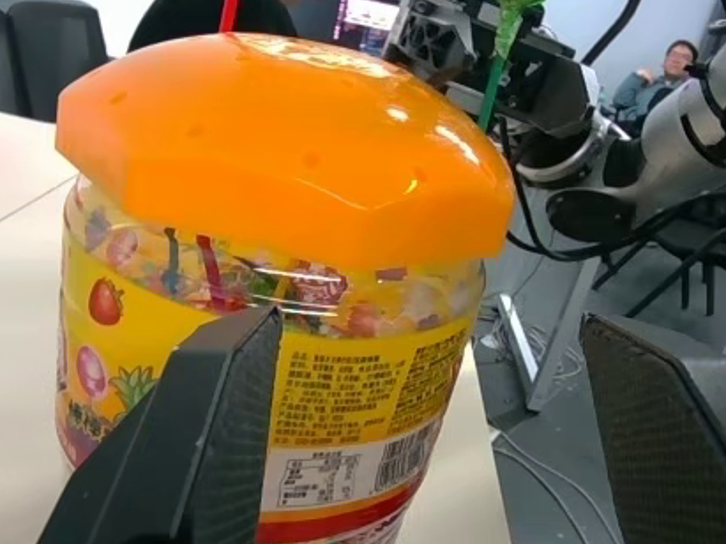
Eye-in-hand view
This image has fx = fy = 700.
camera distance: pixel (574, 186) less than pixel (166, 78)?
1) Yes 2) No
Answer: 2)
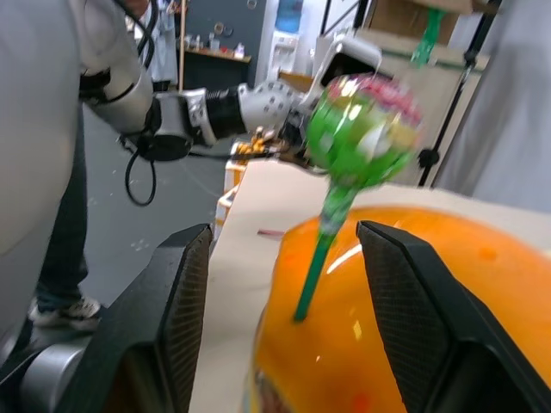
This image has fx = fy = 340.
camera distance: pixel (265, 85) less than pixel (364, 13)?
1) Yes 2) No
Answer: 1)
